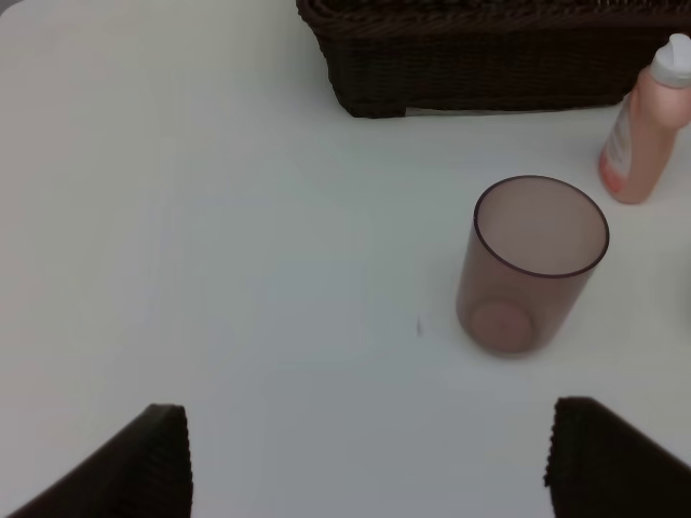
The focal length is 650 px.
If the mauve cup drifted to the left in the image, would it gain clearance from the pink bottle seen at column 655, row 110?
yes
If a wiper moved rightward across the whole photo, which would it pass later, the pink bottle seen at column 655, row 110 or the mauve cup?
the pink bottle
